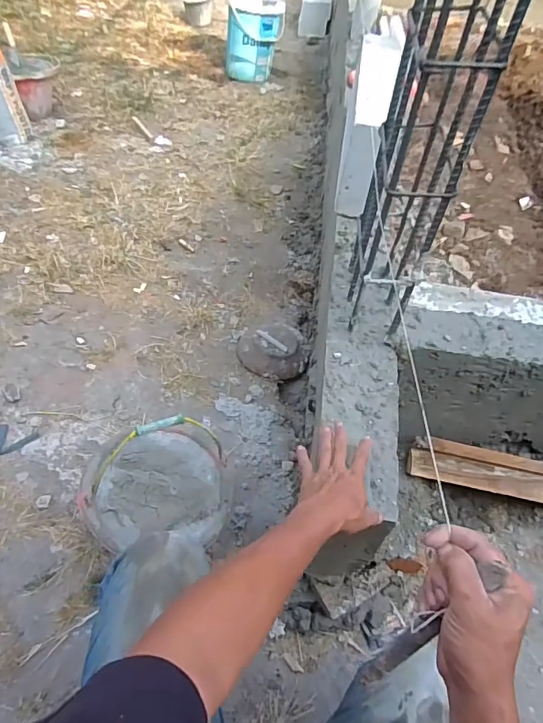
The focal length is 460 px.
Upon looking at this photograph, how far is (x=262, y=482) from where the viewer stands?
1.052 m

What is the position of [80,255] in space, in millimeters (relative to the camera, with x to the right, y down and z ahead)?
(-619, -327, 1503)

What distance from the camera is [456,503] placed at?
1.069 meters

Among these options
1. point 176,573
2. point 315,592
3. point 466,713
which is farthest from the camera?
point 315,592

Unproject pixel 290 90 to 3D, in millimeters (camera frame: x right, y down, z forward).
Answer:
(85, -1358, 2566)

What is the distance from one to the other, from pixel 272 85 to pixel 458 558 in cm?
274.8

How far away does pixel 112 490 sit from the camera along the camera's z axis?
0.793m

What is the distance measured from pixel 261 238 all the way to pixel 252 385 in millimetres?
680

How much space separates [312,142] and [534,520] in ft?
5.960

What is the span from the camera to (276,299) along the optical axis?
4.986 feet

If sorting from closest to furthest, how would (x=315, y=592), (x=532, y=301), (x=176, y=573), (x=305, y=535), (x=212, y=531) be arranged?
(x=305, y=535) < (x=176, y=573) < (x=212, y=531) < (x=315, y=592) < (x=532, y=301)

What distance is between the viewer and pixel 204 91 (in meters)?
2.454

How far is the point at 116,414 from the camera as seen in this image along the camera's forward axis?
1128 mm

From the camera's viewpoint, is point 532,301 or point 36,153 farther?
point 36,153

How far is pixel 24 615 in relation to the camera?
2.460 ft

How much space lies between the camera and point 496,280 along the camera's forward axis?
4.984ft

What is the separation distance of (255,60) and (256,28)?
131 mm

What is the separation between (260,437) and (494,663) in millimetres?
835

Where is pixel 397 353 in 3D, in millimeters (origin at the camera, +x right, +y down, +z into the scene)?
(227, -7, 861)

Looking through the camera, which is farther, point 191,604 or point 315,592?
point 315,592

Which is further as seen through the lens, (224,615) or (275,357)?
(275,357)

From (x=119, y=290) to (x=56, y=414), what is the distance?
1.622ft

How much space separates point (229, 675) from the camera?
1.092 ft
